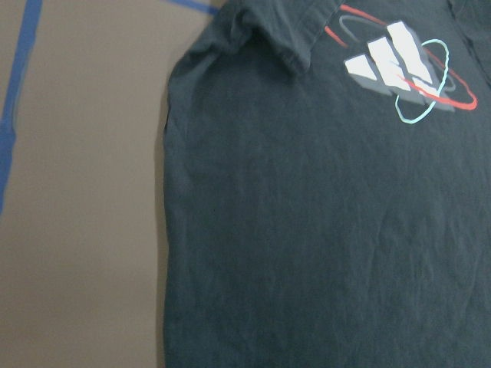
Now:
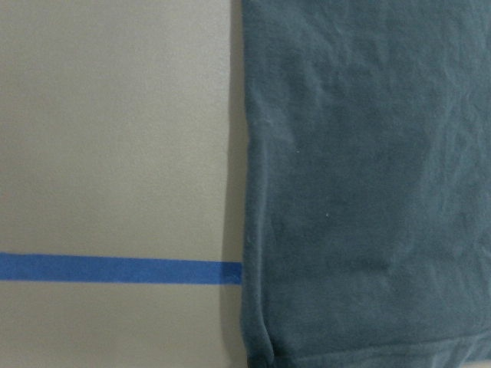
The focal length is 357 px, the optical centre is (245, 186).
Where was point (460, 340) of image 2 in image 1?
out of view
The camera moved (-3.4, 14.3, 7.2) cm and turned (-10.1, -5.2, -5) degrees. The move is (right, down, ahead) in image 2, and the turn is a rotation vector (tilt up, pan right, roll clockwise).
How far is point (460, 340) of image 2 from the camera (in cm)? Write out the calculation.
Same point in image 1: out of view, so can't triangulate
Estimated depth ≈ 19.7 cm
